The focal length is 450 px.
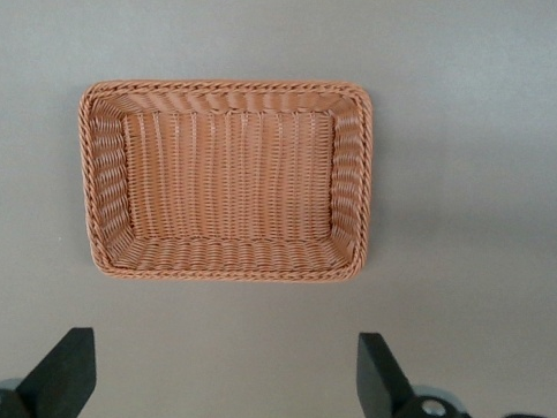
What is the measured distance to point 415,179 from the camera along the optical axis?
0.61 m

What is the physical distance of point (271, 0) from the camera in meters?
0.54

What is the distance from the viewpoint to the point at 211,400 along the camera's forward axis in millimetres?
679

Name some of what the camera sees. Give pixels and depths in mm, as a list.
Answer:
- brown basket (107,183): 557 mm

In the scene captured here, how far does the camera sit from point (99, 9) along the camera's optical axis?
0.54m

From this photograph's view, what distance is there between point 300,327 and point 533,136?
0.41 meters

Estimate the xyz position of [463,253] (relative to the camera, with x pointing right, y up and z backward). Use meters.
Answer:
(0.255, -0.062, -0.634)

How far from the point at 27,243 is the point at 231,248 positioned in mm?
288

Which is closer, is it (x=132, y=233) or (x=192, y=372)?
(x=132, y=233)

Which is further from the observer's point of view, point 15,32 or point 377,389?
point 15,32

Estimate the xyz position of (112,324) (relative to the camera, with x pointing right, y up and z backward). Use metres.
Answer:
(-0.241, -0.167, -0.644)

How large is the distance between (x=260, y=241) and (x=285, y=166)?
10.9cm

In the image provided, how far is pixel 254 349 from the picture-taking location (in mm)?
660

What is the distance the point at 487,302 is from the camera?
653mm

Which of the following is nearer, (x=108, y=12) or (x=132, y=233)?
(x=108, y=12)

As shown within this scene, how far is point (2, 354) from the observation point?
2.131ft

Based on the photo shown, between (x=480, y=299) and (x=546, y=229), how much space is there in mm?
131

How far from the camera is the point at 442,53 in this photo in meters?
0.57
